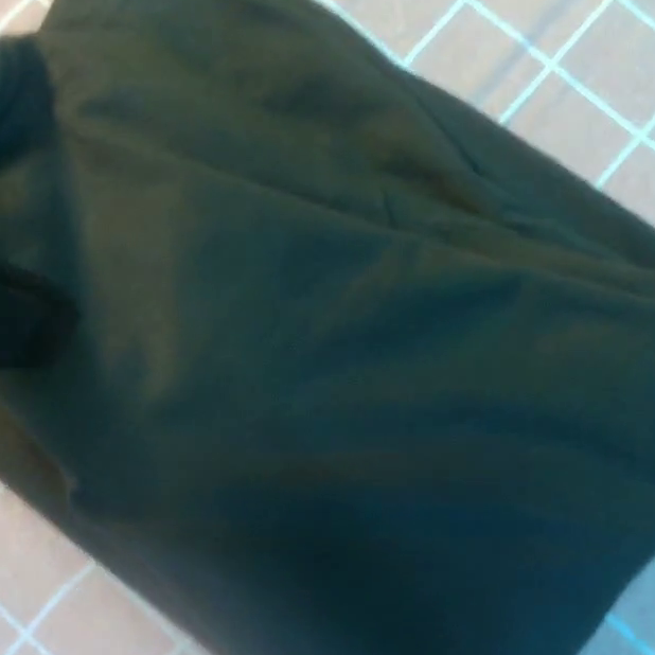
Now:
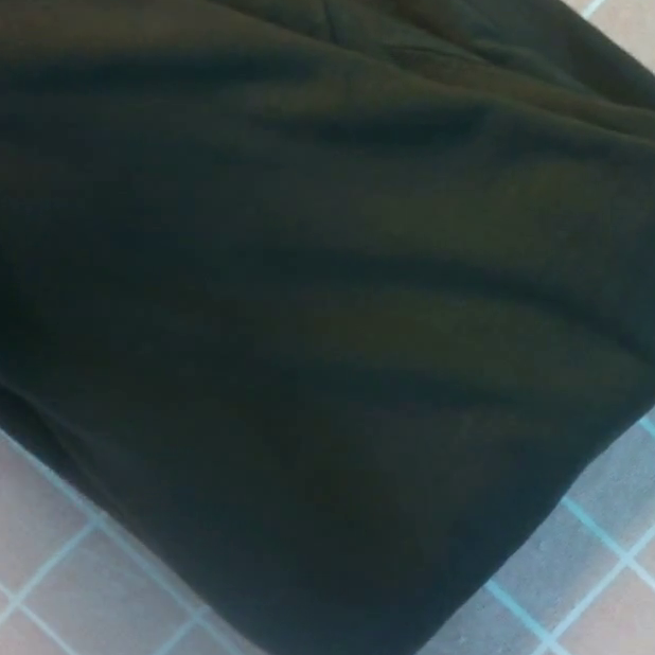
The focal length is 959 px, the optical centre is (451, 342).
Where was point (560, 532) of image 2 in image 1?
[603, 646]
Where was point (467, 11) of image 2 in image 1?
[498, 188]
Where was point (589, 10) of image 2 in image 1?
[601, 180]
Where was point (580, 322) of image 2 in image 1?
[609, 452]
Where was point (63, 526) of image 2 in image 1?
[153, 650]
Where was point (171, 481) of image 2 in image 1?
[250, 608]
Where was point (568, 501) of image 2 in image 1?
[610, 618]
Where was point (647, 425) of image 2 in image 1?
out of view
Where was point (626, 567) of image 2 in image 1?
out of view
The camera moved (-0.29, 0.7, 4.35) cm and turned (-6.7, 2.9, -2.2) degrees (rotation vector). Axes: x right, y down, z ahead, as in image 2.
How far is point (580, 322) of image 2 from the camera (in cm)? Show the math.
Match in image 1: (609, 452)
Lens distortion: small
Corrected for the turn = (609, 452) rotated by (6.7, -2.9, 2.2) degrees = (556, 344)
Shift in x = 556 - 580 = -24 px
Pixels from centre = 556 - 451 = 105 px
Depth = (focal length × move right - pixels from centre × move ahead) / shift = (959 × (-0.29) - 105 × 4.35) / (-24) = (-278.11 - 456.75) / (-24) = -734.86 / (-24) = 30.6 cm
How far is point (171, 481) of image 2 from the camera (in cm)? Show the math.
Match in image 1: (250, 608)
Lens distortion: small
Corrected for the turn = (250, 608) rotated by (6.7, -2.9, 2.2) degrees = (196, 484)
Shift in x = 196 - 171 = 25 px
Pixels from centre = 196 - 451 = -255 px
Depth = (focal length × move right - pixels from centre × move ahead) / shift = (959 × (-0.29) - (-255) × 4.35) / 25 = (-278.11 - (-1109.25)) / 25 = 831.14 / 25 = 33.2 cm
